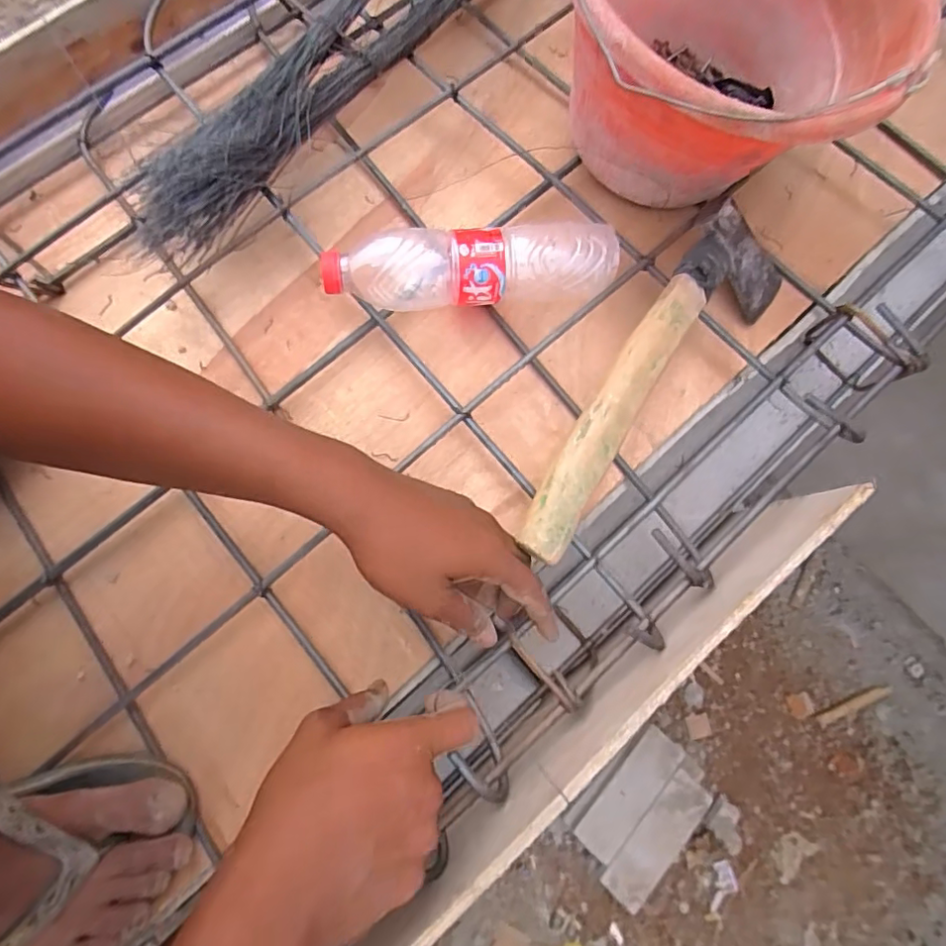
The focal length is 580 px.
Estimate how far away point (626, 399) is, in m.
0.40
